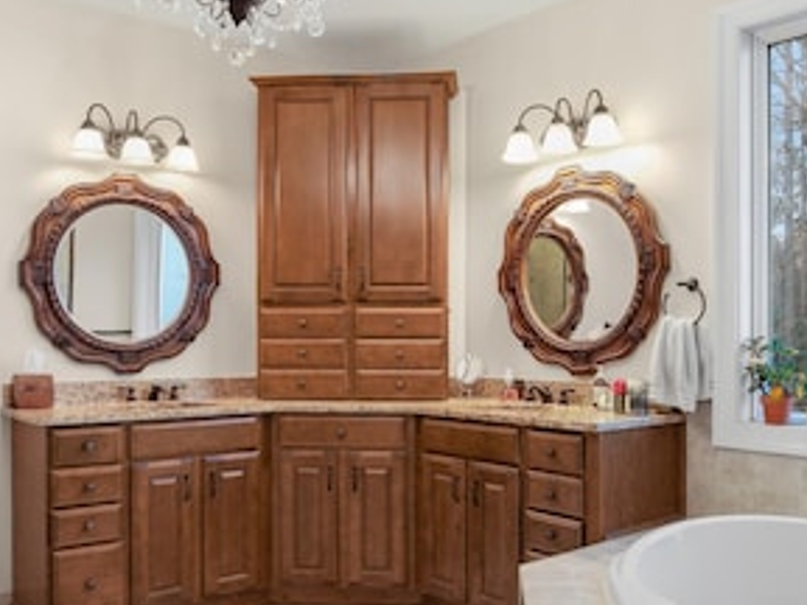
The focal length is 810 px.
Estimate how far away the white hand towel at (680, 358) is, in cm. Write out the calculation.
Edges: (682, 317), (678, 410)
Actual size ~ 35.5 cm
Size in the image = sqrt((682 - 678)**2 + (410 - 317)**2) = 93 px
Distance = focal length * actual size / size in the image = 810 * 35.5 / 93 = 309.2 cm
